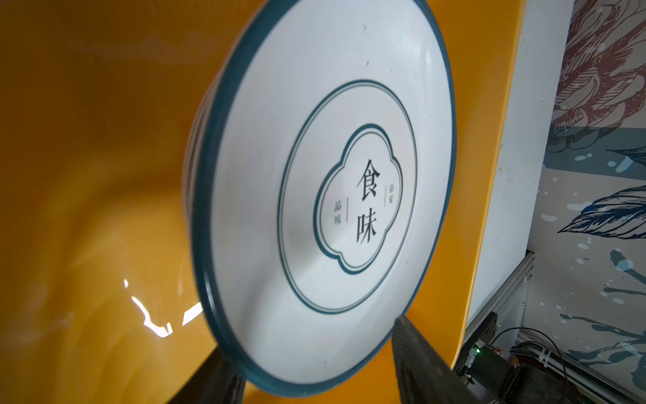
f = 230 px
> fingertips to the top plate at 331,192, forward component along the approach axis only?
roughly 1.5 inches
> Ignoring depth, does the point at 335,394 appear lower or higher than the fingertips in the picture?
lower
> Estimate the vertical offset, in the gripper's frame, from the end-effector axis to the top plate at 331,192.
up 1.6 inches
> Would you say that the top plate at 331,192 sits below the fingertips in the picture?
no
